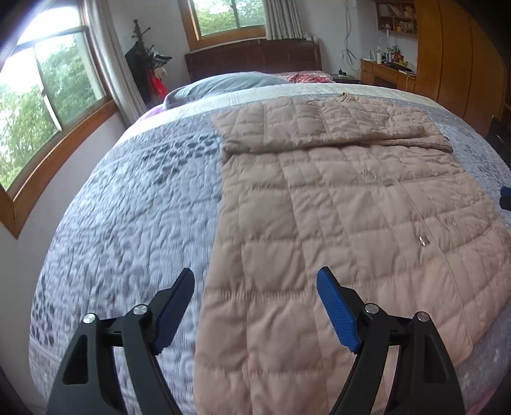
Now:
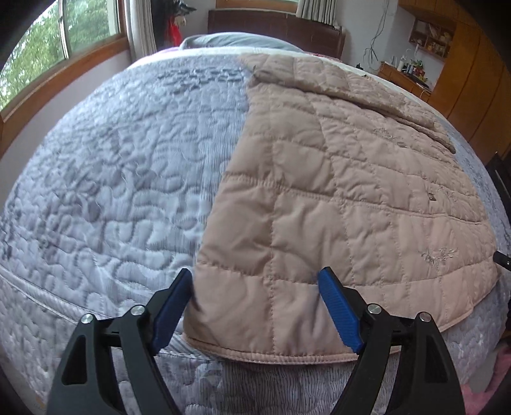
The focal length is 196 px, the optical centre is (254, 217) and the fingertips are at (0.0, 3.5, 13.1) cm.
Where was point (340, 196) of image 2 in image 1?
[311, 288]
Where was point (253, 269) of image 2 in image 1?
[234, 368]
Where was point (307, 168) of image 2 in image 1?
[275, 271]
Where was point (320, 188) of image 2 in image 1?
[290, 287]
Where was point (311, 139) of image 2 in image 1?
[280, 229]
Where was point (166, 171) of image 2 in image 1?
[162, 283]
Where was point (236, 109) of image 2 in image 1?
[212, 198]
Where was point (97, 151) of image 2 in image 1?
[104, 257]
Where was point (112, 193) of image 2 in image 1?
[126, 302]
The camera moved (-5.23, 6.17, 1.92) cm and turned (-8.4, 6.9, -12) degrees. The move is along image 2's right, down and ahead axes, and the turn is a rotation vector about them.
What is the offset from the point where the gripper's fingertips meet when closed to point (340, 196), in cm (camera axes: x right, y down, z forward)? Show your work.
Same point in image 1: (311, 288)
Lens distortion: small
Without the rotation = (311, 288) rotated by (8.4, -6.9, 12) degrees = (272, 263)
Disparity in x = 272 - 340 = -68 px
Pixels from centre = 272 - 254 = 18 px
Depth = (focal length * move right - pixels from centre * move ahead) / disparity = (196 * (-5.23) - 18 * 1.92) / (-68) = (-1025.08 - 34.56) / (-68) = -1059.64 / (-68) = 15.6 cm
Right of the camera ~ 7.3 cm
Down from the camera ~ -1.8 cm
Offset = (right, down, depth) - fingertips = (7.3, -1.8, 15.6) - (0.0, 3.5, 13.1) = (7.3, -5.3, 2.5) cm
Between the fingers? no
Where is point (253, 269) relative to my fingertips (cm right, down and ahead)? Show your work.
Same point in image 1: (234, 368)
Lens distortion: too large to triangulate
Estimated depth ~ 10.9 cm
Right of the camera = (x - centre x) * depth / focal length = (253 - 254) * 10.9 / 196 = -0.1 cm
Down from the camera = (y - centre y) * depth / focal length = (269 - 217) * 10.9 / 196 = 2.9 cm
Offset = (right, down, depth) - fingertips = (-0.1, 2.9, 10.9) - (0.0, 3.5, 13.1) = (-0.1, -0.6, -2.2) cm
Between the fingers? maybe
